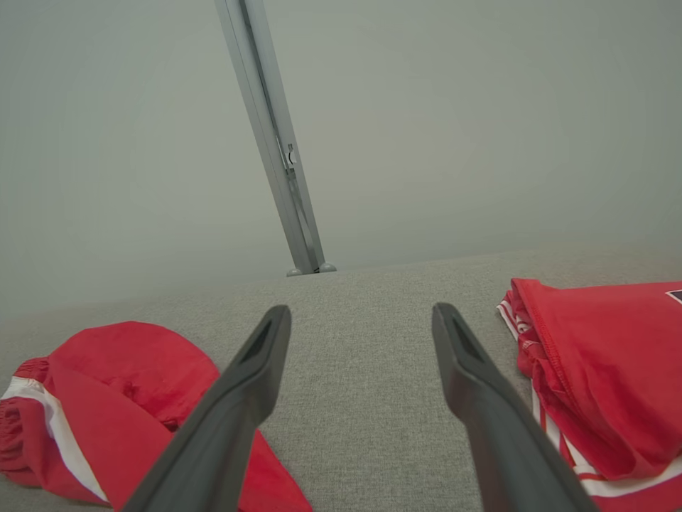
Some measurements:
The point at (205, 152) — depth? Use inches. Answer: 28.5 inches.
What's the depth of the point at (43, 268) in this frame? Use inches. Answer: 36.0 inches.
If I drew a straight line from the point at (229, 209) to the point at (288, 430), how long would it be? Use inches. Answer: 23.7 inches.
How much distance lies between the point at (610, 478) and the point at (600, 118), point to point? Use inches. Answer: 24.7 inches.
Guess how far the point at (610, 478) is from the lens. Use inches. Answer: 6.5 inches.
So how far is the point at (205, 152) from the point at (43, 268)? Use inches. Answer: 22.8 inches.
